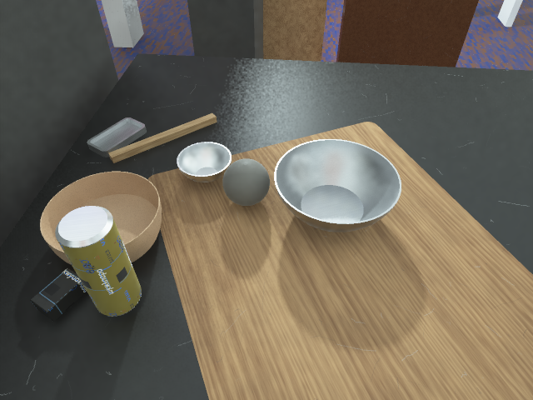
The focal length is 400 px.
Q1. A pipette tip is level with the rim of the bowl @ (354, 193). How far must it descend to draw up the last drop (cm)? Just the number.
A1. 6

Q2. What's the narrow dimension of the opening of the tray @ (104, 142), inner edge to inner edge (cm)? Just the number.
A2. 4

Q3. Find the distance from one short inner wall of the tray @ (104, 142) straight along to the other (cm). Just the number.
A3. 9

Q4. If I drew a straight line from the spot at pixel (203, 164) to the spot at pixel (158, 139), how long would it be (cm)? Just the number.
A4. 10

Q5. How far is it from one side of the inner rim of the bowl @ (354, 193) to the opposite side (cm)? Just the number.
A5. 16

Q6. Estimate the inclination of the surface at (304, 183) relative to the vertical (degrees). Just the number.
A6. 44

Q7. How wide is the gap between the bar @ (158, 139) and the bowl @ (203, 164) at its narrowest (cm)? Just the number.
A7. 8

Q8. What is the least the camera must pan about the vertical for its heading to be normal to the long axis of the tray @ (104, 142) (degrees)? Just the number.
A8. 55

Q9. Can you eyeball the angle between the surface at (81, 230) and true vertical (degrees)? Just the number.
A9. 90

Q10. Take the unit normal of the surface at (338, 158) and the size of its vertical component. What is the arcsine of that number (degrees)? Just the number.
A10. 33

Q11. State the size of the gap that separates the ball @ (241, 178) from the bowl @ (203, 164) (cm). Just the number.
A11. 1

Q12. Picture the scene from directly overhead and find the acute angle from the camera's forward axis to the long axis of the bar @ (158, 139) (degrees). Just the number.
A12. 53

